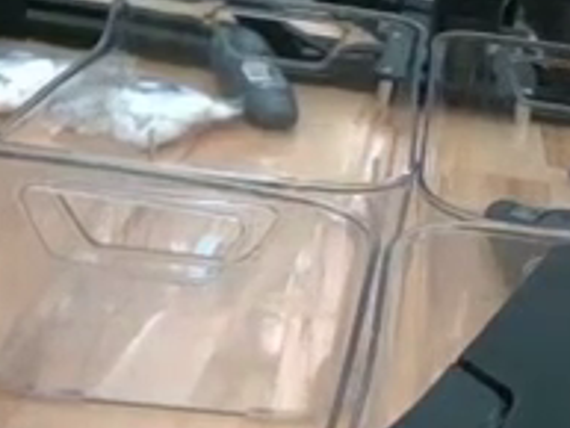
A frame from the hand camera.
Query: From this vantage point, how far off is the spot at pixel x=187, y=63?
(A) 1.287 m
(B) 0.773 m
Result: B
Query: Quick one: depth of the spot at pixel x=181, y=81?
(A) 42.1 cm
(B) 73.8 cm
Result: B
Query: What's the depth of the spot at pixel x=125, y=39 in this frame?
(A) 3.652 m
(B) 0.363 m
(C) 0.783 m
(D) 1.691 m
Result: C
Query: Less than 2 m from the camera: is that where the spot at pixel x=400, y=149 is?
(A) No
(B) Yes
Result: B
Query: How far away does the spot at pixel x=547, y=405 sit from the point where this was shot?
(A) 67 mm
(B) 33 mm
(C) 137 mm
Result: A
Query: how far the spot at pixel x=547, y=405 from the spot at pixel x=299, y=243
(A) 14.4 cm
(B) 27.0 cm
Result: B
